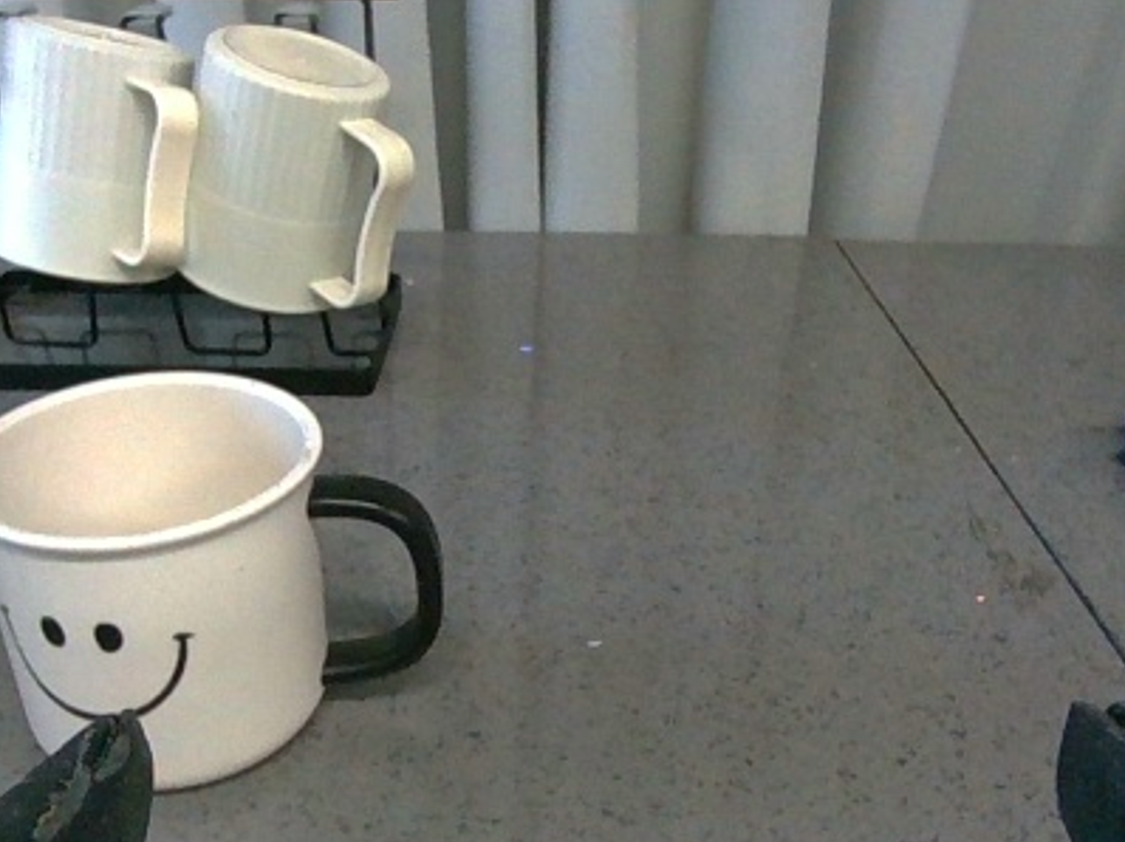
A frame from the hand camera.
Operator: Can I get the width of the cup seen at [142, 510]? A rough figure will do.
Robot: 11 cm.
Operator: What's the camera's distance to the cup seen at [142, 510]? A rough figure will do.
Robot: 34 cm.
